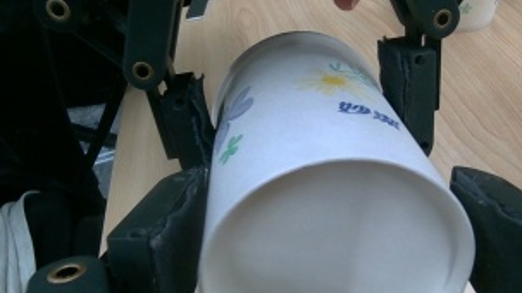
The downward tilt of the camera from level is 44°.
